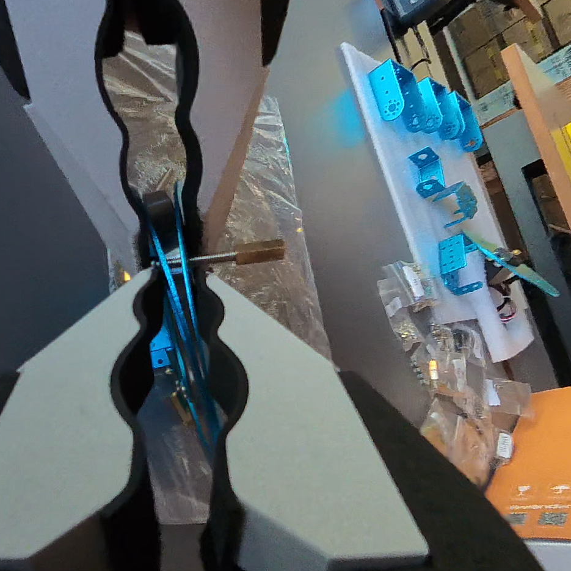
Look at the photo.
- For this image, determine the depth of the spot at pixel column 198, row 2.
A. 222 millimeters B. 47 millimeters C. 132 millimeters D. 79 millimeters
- C
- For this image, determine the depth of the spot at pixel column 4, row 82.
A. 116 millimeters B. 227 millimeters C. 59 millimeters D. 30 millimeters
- B
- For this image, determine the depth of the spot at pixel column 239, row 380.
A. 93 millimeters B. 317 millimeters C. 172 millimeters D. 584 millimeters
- A
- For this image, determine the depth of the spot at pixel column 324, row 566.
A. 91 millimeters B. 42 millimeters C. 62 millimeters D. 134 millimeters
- C
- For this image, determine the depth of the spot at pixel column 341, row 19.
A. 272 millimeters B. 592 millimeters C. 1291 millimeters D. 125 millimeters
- B
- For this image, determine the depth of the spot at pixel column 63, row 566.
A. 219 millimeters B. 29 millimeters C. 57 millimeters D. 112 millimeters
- C
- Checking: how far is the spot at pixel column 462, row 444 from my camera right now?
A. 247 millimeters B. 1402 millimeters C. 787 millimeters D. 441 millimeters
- D
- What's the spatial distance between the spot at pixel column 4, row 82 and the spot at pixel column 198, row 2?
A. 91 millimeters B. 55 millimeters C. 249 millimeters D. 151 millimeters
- D
